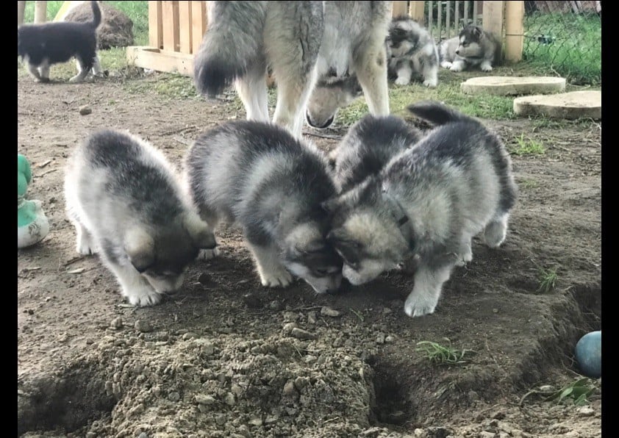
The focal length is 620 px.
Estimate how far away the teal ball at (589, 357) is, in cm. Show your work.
Edge pixels: (590, 332), (590, 377)
Real span ~ 17.9 cm
Span in pixels = 377 - 332 = 45 px
Depth = focal length * real span / span in pixels = 620 * 17.9 / 45 = 246.6 cm
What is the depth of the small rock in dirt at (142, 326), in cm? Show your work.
Edge pixels: (134, 326), (152, 326)
Real span ~ 7.9 cm
Span in pixels = 152 - 134 = 18 px
Depth = focal length * real span / span in pixels = 620 * 7.9 / 18 = 272.1 cm
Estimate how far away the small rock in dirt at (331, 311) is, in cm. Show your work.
Edge pixels: (320, 309), (340, 315)
Real span ~ 9.0 cm
Span in pixels = sqrt((340 - 320)**2 + (315 - 309)**2) = 21 px
Depth = focal length * real span / span in pixels = 620 * 9.0 / 21 = 265.7 cm
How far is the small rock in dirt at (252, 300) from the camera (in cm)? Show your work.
Edge pixels: (243, 301), (261, 301)
Real span ~ 8.5 cm
Span in pixels = 261 - 243 = 18 px
Depth = focal length * real span / span in pixels = 620 * 8.5 / 18 = 292.8 cm
